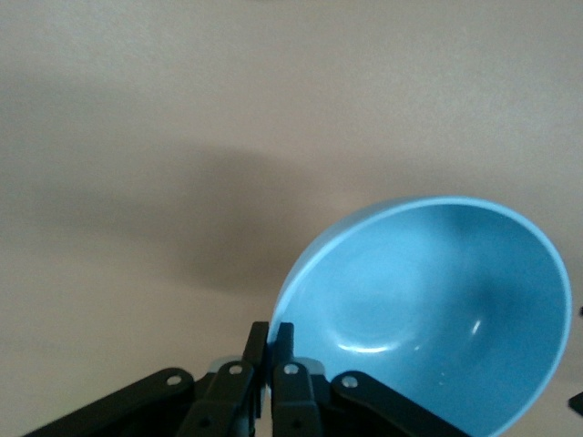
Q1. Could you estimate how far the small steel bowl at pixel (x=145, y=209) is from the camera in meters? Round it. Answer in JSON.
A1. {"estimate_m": null}

Q2. Work out how far the point at (x=190, y=106) is from the camera's viewpoint. Answer in meters. Round it. Answer in JSON.
A2. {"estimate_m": 0.30}

Q3. Give the pixel coordinates of the blue bowl. Answer in JSON.
A3. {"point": [437, 309]}

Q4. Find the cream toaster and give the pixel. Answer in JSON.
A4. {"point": null}

Q5. How far into the scene is the point at (x=175, y=203), counting from the camera in meters? Round it. Answer in JSON.
A5. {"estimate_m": 0.32}

